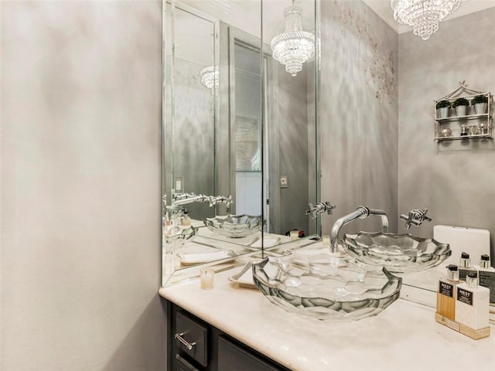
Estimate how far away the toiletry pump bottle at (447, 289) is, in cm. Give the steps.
Opposite edges: (450, 264), (445, 318)
Real span ~ 15.9 cm
Apparent span = sqrt((450 - 445)**2 + (318 - 264)**2) = 54 px
Focal length ~ 310 px
Depth = focal length * real span / apparent span = 310 * 15.9 / 54 = 91.3 cm
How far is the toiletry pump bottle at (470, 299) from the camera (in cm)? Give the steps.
Opposite edges: (476, 275), (476, 330)
Real span ~ 14.9 cm
Apparent span = 330 - 275 = 55 px
Depth = focal length * real span / apparent span = 310 * 14.9 / 55 = 84.0 cm
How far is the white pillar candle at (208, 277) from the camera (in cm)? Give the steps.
Opposite edges: (207, 268), (207, 289)
Real span ~ 8.6 cm
Apparent span = 289 - 268 = 21 px
Depth = focal length * real span / apparent span = 310 * 8.6 / 21 = 127.0 cm
